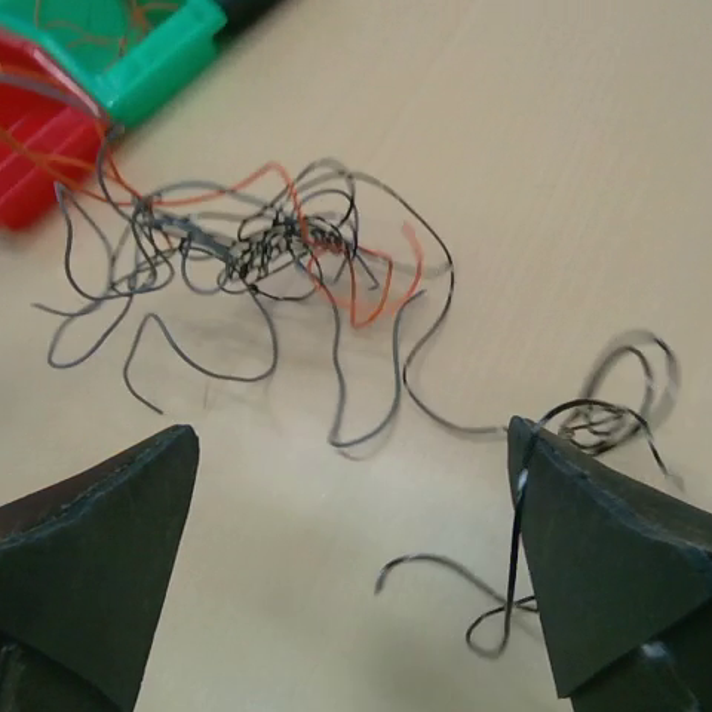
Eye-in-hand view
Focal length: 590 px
Is the green tray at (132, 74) left or right of the robot hand?
Answer: left
Along the line the hand is pointing, how far ahead of the fingertips does the green tray lie?
Answer: 36.0 centimeters
